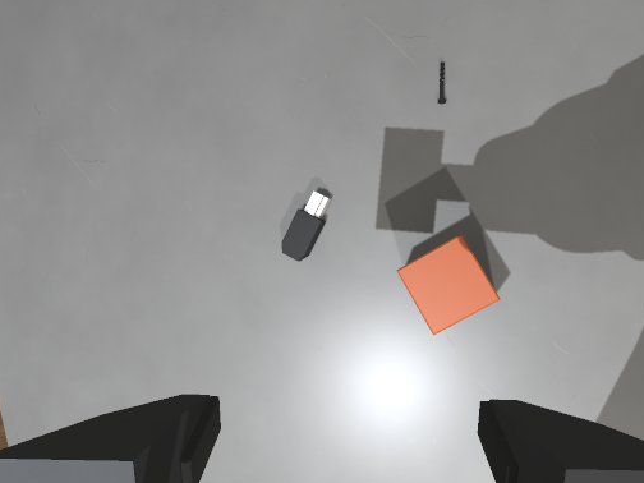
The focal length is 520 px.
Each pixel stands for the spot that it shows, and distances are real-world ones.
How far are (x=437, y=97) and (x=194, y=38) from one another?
184 millimetres

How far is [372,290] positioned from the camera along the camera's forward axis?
1.144 ft

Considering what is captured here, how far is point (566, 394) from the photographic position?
12.43 inches

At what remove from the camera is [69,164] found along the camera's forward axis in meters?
0.413

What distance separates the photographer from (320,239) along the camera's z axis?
35.9cm

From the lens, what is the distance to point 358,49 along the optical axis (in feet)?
1.171

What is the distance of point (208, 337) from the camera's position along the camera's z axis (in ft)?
1.240

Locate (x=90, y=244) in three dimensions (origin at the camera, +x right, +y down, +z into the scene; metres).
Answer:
(-0.176, 0.002, 0.406)

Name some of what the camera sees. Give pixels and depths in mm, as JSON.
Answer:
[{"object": "bolt", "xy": [441, 84], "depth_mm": 337}, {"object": "block", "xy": [447, 284], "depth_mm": 295}, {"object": "plug", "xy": [306, 228], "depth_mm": 348}]

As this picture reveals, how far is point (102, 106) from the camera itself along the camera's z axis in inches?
16.03

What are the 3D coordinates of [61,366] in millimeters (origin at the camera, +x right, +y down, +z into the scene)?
(-198, 95, 408)

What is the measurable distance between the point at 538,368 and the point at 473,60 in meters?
0.201

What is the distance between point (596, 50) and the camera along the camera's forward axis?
0.318m
